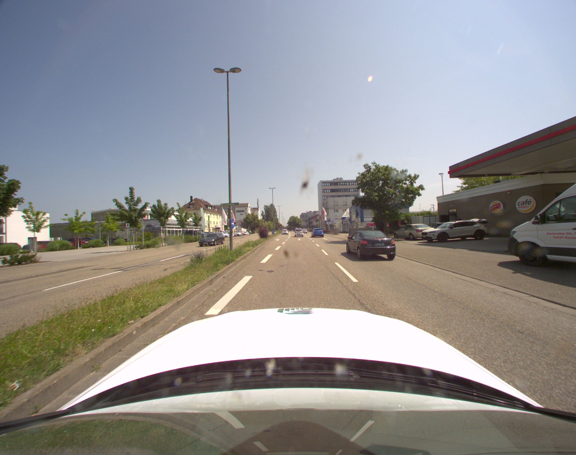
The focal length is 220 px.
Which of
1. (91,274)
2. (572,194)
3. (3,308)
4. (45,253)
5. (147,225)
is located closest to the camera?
(3,308)

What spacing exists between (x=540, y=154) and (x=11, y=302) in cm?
2283

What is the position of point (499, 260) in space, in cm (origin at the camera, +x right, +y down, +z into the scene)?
(807, 131, 838)

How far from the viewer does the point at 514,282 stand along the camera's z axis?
5.60 metres

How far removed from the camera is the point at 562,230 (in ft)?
19.9

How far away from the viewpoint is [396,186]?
2289 cm

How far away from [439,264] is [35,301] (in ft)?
42.1

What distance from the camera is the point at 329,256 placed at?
12.0 metres

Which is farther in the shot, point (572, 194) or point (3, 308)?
point (572, 194)

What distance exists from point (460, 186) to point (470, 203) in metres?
21.6

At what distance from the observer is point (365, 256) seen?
923 cm

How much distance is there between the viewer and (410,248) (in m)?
14.2

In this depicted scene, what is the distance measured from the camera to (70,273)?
10.3 m

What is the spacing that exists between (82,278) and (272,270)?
7.65m

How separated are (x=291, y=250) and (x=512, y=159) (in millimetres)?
14198

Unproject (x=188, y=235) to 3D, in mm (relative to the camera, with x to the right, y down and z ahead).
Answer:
(-17905, 1590, 37104)

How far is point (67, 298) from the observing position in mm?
5634

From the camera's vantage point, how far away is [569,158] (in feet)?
42.0

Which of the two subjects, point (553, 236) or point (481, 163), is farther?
point (481, 163)

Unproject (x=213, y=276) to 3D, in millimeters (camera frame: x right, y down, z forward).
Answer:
(-2446, 1551, 6753)

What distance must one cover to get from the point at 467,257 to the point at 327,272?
22.0 feet

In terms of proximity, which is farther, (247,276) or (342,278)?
(247,276)

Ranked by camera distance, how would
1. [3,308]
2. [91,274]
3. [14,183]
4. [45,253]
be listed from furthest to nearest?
[45,253], [14,183], [91,274], [3,308]
